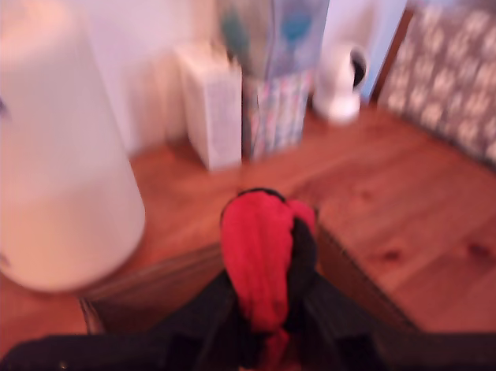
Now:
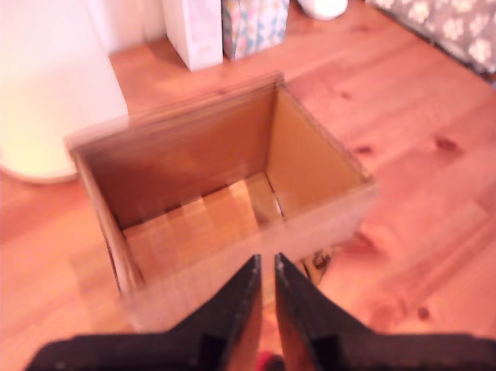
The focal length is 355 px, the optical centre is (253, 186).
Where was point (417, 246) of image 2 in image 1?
hidden
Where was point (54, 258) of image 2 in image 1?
hidden
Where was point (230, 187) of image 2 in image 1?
hidden
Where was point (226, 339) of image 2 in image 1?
on the gripper
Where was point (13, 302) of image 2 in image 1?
out of view
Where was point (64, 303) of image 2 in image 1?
out of view
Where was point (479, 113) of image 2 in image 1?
out of view
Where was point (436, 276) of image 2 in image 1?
out of view
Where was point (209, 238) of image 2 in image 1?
hidden
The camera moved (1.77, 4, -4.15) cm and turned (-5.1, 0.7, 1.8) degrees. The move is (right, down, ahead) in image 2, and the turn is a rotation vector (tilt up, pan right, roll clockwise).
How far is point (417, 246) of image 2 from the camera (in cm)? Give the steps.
Match in image 1: hidden, so can't triangulate
Depth ≈ 37.6 cm
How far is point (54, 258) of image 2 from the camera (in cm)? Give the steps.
Match in image 1: hidden, so can't triangulate
Depth ≈ 35.2 cm
